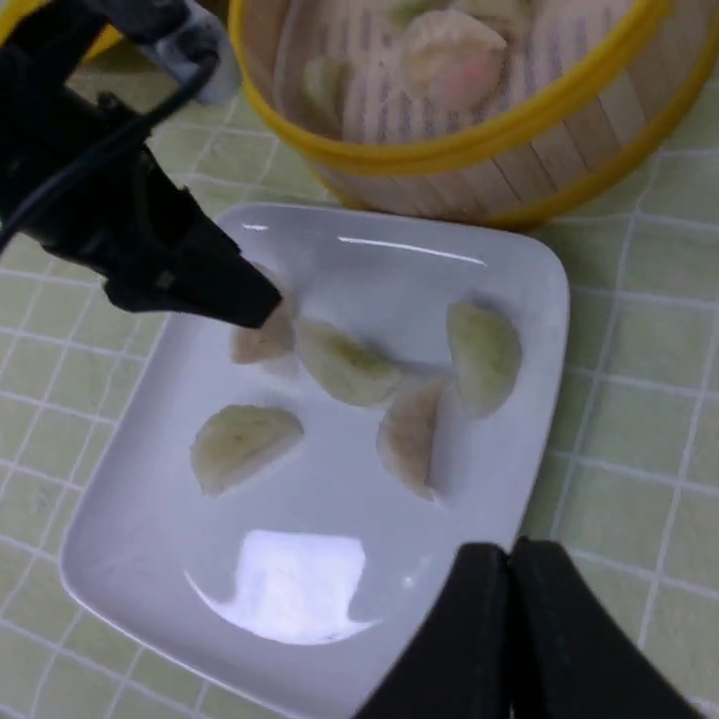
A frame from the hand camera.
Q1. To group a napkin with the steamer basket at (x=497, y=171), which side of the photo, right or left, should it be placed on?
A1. right

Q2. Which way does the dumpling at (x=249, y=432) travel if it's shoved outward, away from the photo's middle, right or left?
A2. left

